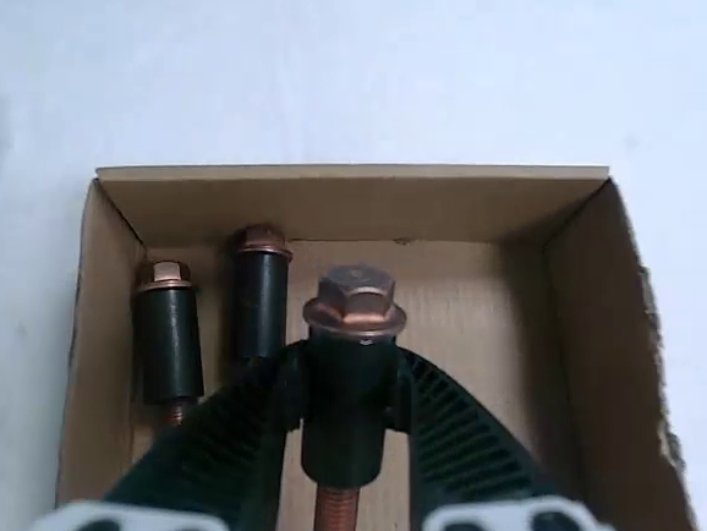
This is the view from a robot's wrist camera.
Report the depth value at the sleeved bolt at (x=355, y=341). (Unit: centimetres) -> Estimated at 11.3 centimetres.
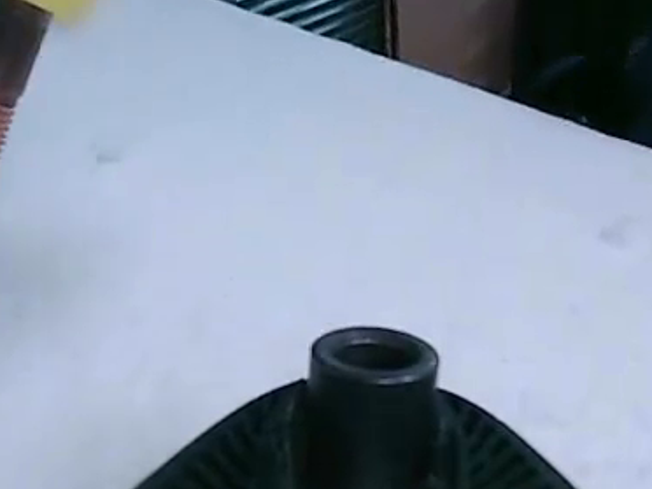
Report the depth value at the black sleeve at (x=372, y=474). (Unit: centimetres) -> Estimated at 11.6 centimetres.
